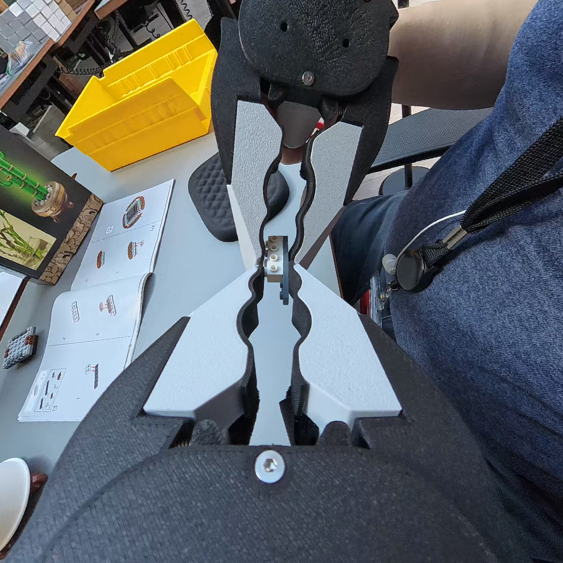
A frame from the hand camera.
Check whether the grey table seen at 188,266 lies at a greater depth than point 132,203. nope
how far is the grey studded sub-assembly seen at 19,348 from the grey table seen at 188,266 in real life About 29.3 cm, straight-line.
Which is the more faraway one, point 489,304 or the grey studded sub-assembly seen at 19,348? The grey studded sub-assembly seen at 19,348 is further away.
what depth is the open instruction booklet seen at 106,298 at That's 36.2 cm.
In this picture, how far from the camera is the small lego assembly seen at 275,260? Depth: 15.3 cm.
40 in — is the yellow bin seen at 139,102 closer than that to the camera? yep
